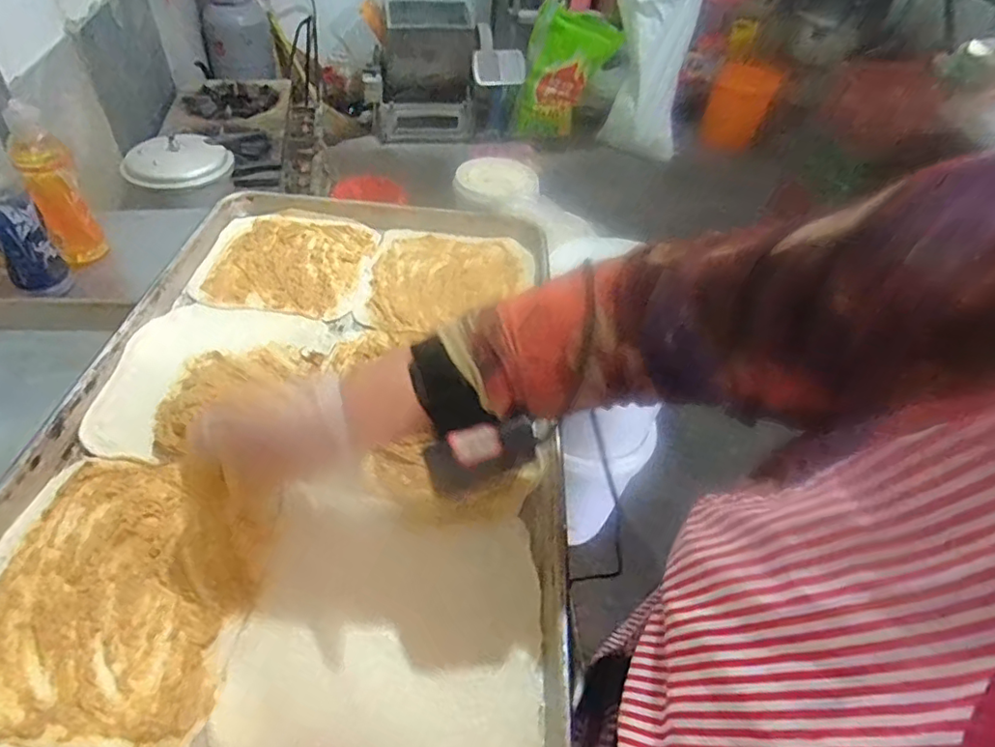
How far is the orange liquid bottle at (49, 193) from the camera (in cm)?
82.5
